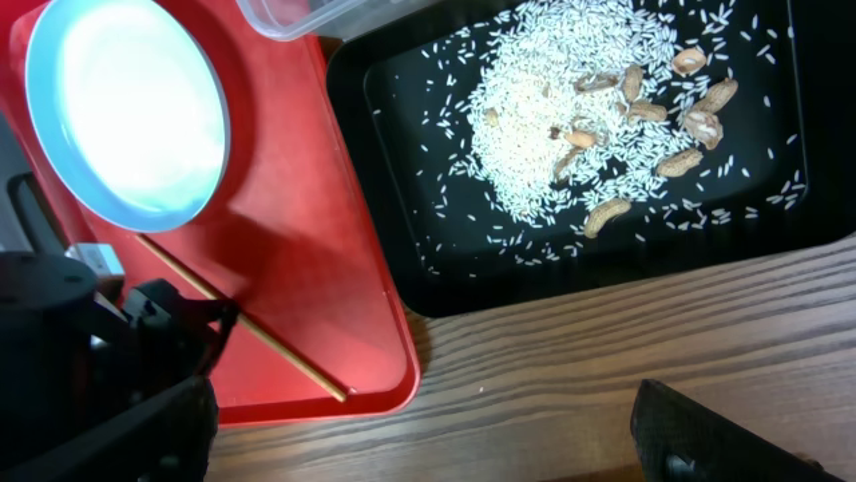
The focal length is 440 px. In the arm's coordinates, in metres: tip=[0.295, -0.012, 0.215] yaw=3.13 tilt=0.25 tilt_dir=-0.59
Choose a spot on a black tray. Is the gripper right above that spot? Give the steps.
Black tray: pixel (379, 72)
Where the gripper would land: (493, 201)
Error right in the picture ≈ -0.082 m
Error up in the picture ≈ 0.086 m
Picture right, in the arm's axes = (cos(yaw), sin(yaw)) = (cos(3.13), sin(3.13)) = (-1.000, 0.012)
Picture up, in the arm's axes = (-sin(yaw), cos(yaw)) = (-0.012, -1.000)
Move = error right × picture right + error up × picture up = -0.082 × (-1.000, 0.012) + 0.086 × (-0.012, -1.000) = (0.081, -0.087) m
Target = tip + move = (0.295, -0.012) + (0.081, -0.087) = (0.376, -0.099) m
Length of the move = √(0.081² + (-0.087)²) = 0.119 m
Lined up (within 0.02 m)? 0.119 ≥ 0.02, so no
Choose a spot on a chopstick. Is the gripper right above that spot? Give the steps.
Chopstick: pixel (191, 279)
Where the gripper would land: (493, 201)
Error right in the picture ≈ -0.267 m
Error up in the picture ≈ -0.085 m
Picture right, in the arm's axes = (cos(yaw), sin(yaw)) = (cos(3.13), sin(3.13)) = (-1.000, 0.012)
Picture up, in the arm's axes = (-sin(yaw), cos(yaw)) = (-0.012, -1.000)
Move = error right × picture right + error up × picture up = -0.267 × (-1.000, 0.012) + (-0.085) × (-0.012, -1.000) = (0.268, 0.082) m
Target = tip + move = (0.295, -0.012) + (0.268, 0.082) = (0.563, 0.070) m
Length of the move = √(0.268² + 0.082²) = 0.280 m
Lined up (within 0.02 m)? 0.280 ≥ 0.02, so no
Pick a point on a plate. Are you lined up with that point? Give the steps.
Plate: pixel (126, 101)
Where the gripper would land: (493, 201)
Error right in the picture ≈ -0.297 m
Error up in the picture ≈ 0.069 m
Picture right, in the arm's axes = (cos(yaw), sin(yaw)) = (cos(3.13), sin(3.13)) = (-1.000, 0.012)
Picture up, in the arm's axes = (-sin(yaw), cos(yaw)) = (-0.012, -1.000)
Move = error right × picture right + error up × picture up = -0.297 × (-1.000, 0.012) + 0.069 × (-0.012, -1.000) = (0.296, -0.073) m
Target = tip + move = (0.295, -0.012) + (0.296, -0.073) = (0.591, -0.085) m
Length of the move = √(0.296² + (-0.073)²) = 0.305 m
Lined up (within 0.02 m)? 0.305 ≥ 0.02, so no
